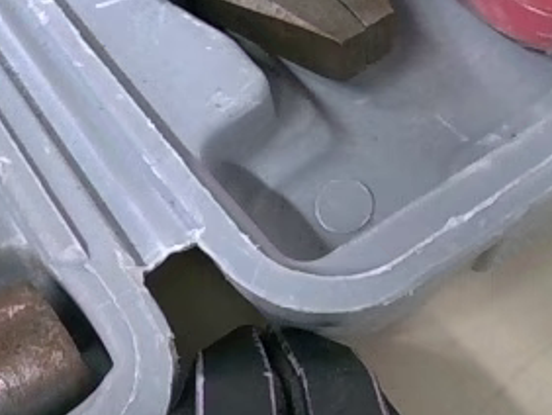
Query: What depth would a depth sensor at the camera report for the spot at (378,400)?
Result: 8.0 cm
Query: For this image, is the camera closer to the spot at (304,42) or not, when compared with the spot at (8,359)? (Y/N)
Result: N
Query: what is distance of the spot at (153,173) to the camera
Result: 9.0 cm
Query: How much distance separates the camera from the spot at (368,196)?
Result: 10.7 cm
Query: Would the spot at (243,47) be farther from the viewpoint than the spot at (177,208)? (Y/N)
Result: Y
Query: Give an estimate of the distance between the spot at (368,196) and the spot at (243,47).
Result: 2.8 cm
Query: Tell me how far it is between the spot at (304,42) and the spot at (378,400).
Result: 4.9 cm
